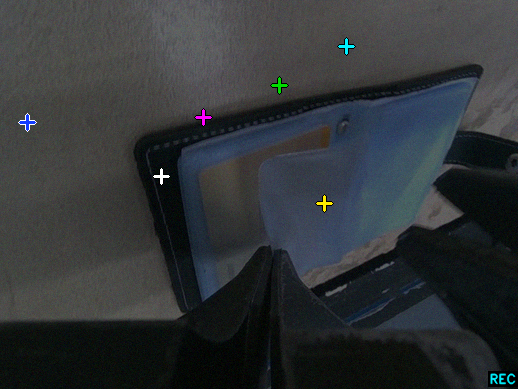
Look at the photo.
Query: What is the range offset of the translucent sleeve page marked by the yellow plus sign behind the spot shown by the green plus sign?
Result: 0.040m.
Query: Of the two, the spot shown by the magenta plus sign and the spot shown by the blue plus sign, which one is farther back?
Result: The spot shown by the magenta plus sign.
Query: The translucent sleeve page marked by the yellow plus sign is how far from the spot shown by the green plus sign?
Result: 0.062m.
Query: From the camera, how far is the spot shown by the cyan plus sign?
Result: 0.119m.
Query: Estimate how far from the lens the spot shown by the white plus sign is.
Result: 0.116m.
